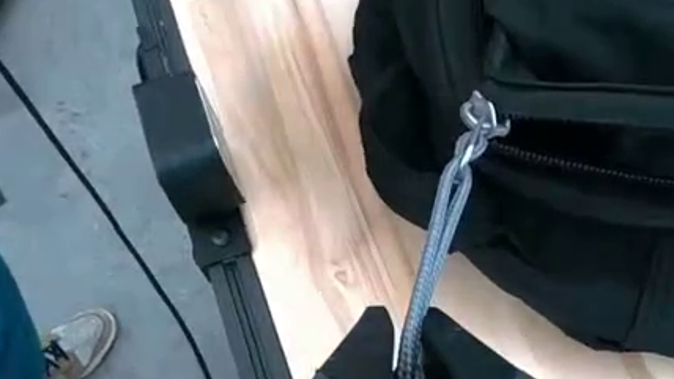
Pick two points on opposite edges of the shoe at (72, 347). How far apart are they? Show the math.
Real size ≈ 11.0 cm
Edges: (59, 326), (89, 373)
Apparent size = √((89 − 59)² + (373 − 326)²) = 56 px
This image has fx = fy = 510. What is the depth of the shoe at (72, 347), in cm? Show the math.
Distance = focal length × real size ÷ apparent size = 510 × 11.0 ÷ 56 = 100.2 cm
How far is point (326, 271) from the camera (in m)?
0.25
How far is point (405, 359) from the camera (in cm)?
9.4
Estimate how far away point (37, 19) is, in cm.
123.8
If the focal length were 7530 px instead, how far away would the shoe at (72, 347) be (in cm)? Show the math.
Distance = focal length × real size ÷ apparent size = 7530 × 11.0 ÷ 56 = 1479.1 cm
